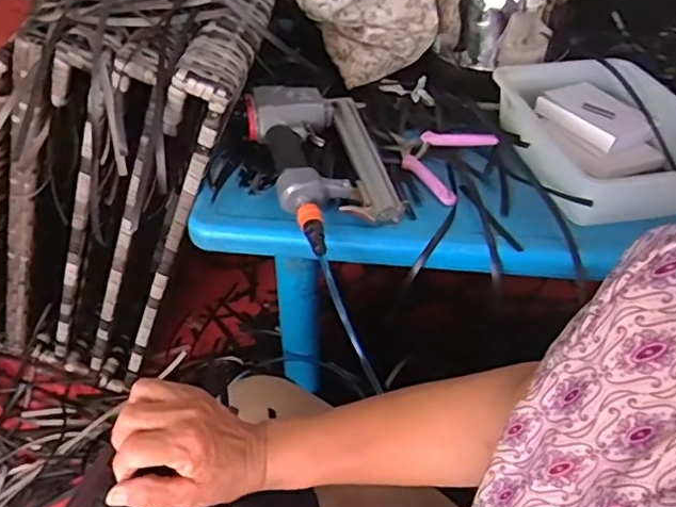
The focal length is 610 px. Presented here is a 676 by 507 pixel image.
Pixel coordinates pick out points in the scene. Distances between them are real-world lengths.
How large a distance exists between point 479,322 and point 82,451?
0.800m

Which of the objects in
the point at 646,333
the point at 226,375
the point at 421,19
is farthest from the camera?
the point at 226,375

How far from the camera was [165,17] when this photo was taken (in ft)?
2.306

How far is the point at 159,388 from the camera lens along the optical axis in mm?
473

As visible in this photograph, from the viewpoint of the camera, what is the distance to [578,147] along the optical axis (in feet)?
2.622

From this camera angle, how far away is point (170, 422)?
17.84 inches

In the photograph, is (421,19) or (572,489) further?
(421,19)

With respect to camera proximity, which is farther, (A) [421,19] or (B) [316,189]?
(A) [421,19]

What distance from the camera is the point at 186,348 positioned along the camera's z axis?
1.216 metres

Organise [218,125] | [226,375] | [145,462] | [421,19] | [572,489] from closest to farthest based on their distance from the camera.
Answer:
[572,489]
[145,462]
[218,125]
[421,19]
[226,375]

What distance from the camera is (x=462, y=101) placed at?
0.902 meters

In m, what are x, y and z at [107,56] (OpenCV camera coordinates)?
(-0.264, -0.225, 0.686)

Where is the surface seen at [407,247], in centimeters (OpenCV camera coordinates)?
(7.9, -0.7, 70.3)

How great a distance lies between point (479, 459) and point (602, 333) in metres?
0.246

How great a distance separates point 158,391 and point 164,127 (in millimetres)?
333

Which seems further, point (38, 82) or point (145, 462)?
point (38, 82)

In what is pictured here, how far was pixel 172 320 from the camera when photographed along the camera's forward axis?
1.206m

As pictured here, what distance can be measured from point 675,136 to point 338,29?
47.8 centimetres

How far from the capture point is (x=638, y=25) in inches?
45.02

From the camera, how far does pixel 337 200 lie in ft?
2.416

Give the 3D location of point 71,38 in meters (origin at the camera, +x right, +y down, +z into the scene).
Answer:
(-0.305, -0.247, 0.687)

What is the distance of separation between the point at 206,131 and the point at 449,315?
2.513ft

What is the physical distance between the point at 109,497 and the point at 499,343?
1015 millimetres
